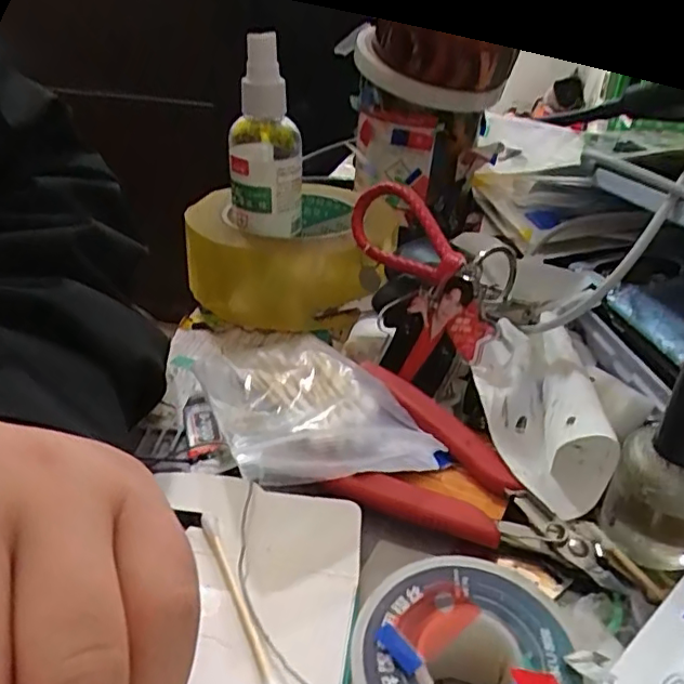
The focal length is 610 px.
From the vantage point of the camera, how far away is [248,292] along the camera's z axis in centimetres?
33.6

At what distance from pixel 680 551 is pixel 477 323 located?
10.9cm

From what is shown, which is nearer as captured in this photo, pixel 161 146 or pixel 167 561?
pixel 167 561

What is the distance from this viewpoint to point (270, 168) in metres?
0.329

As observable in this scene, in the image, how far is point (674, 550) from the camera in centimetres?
19.7

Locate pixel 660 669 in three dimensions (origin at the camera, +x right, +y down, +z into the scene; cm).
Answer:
(8.0, 8.2, 15.4)

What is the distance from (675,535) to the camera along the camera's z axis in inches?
7.63

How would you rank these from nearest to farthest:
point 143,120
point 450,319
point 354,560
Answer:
1. point 354,560
2. point 450,319
3. point 143,120

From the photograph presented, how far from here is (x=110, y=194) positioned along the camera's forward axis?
0.330m

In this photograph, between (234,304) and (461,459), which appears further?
(234,304)

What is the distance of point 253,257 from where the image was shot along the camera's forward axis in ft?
1.048

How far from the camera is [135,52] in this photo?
1.042 feet

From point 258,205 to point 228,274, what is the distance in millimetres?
42

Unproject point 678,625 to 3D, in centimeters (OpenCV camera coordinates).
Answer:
(9.0, 7.6, 16.5)

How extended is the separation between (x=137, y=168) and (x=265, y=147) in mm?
75

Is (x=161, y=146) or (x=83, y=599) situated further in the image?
(x=161, y=146)

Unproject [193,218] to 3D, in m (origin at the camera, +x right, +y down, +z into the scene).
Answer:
(-0.084, -0.070, 0.344)

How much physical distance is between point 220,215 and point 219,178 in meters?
0.023

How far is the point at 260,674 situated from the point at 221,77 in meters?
0.269

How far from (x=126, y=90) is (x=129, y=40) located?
2.5 cm

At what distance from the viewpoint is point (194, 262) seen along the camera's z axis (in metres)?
0.351

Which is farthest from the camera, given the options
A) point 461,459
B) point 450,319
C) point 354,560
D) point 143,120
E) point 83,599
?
point 143,120

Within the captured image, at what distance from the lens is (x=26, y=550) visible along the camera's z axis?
0.116 metres
